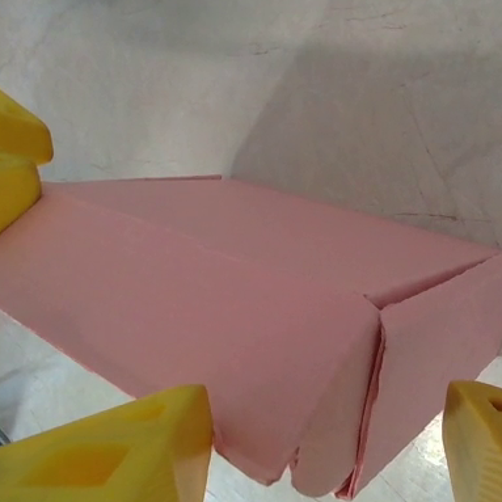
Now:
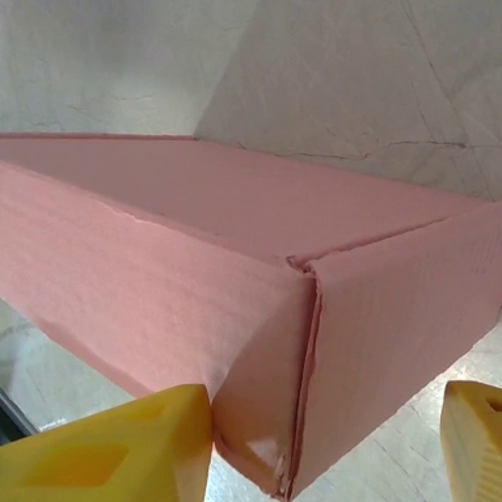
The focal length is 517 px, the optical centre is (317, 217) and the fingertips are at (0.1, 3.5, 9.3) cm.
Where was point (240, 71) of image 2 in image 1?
[260, 145]
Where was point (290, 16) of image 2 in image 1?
[307, 103]
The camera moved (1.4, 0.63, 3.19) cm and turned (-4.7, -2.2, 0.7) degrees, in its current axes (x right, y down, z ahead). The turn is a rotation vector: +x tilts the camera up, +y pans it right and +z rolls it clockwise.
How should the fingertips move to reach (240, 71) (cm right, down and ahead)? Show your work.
In image 1: (260, 145)
Lens distortion: small
Corrected for the turn = (260, 145) rotated by (4.7, 2.2, -0.7) degrees = (278, 102)
Parallax in x = 278 - 240 = 38 px
Pixels from centre = 278 - 317 = -39 px
Depth = (focal length * move right - pixels from centre * move ahead) / parallax = (517 * 1.4 - (-39) * 3.19) / 38 = (723.8 - (-124.41)) / 38 = 848.21 / 38 = 22.3 cm
Right of the camera = (x - centre x) * depth / focal length = (240 - 317) * 22.3 / 517 = -3.3 cm
Down from the camera = (y - centre y) * depth / focal length = (71 - 217) * 22.3 / 517 = -6.3 cm
From the fingertips = (right, down, depth) - fingertips = (-3.3, -6.3, 22.3) - (0.1, 3.5, 9.3) = (-3.4, -9.8, 13.0) cm
Would closing now pinch that exact spot? no
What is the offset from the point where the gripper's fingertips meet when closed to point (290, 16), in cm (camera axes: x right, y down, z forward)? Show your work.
In image 1: (307, 103)
Lens distortion: small
Corrected for the turn = (307, 103) rotated by (4.7, 2.2, -0.7) degrees = (325, 58)
Parallax in y = 58 - 16 = 42 px
Pixels from centre = 58 - 217 = -159 px
Depth = (focal length * move down - pixels from centre * move ahead) / parallax = (517 * 0.63 - (-159) * 3.19) / 42 = (325.71 - (-507.21)) / 42 = 832.92 / 42 = 19.8 cm
Right of the camera = (x - centre x) * depth / focal length = (290 - 317) * 19.8 / 517 = -1.0 cm
Down from the camera = (y - centre y) * depth / focal length = (16 - 217) * 19.8 / 517 = -7.7 cm
From the fingertips = (right, down, depth) - fingertips = (-1.0, -7.7, 19.8) - (0.1, 3.5, 9.3) = (-1.1, -11.2, 10.5) cm
Would closing now pinch that exact spot? no
